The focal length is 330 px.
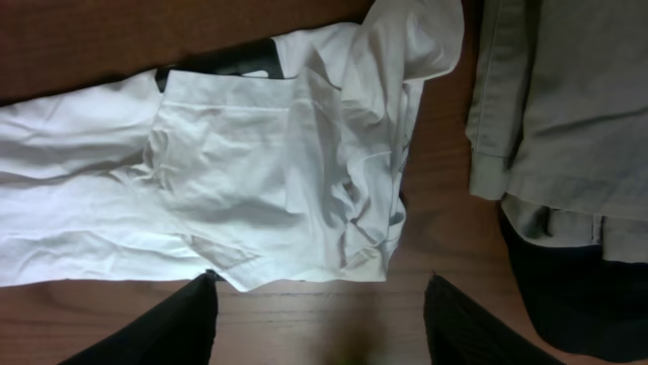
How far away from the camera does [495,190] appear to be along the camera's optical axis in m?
0.231

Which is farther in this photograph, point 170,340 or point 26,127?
point 26,127

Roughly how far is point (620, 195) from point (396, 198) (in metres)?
0.127

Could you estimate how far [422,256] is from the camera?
0.874ft

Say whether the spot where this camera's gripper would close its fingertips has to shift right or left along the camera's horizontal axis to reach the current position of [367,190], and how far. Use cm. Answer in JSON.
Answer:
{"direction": "right", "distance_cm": 2.6}

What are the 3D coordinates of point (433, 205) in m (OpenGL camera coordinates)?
(0.087, -0.019, -0.252)

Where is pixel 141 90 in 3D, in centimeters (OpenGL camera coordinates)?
(-12.7, 6.4, -23.0)

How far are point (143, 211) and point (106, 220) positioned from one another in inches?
1.38

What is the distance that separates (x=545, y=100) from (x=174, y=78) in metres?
0.227

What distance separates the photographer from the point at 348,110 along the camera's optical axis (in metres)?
0.197

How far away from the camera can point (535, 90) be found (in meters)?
0.181

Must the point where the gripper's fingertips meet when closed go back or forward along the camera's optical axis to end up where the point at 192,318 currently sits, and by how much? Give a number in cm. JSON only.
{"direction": "back", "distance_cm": 1.8}

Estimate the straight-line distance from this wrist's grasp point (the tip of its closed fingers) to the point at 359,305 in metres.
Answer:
0.206

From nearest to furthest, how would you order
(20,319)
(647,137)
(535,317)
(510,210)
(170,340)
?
(170,340) < (647,137) < (510,210) < (535,317) < (20,319)

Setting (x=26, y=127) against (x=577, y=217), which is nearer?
(x=577, y=217)

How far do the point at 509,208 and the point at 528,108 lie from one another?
74mm

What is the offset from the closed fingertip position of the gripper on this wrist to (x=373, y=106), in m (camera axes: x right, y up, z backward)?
(0.031, 0.078, -0.099)

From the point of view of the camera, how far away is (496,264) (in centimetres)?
26.6

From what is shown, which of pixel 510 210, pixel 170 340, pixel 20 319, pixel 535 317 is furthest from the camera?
pixel 20 319

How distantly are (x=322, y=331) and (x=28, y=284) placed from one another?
0.266m

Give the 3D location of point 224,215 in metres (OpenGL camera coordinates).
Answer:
(-0.067, -0.024, -0.227)

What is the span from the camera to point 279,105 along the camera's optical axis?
0.740 feet

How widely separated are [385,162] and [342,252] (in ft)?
0.224

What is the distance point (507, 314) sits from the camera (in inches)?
11.02

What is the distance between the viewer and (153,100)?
23.2 cm

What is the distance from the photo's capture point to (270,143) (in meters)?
0.226

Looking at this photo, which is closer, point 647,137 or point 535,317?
point 647,137
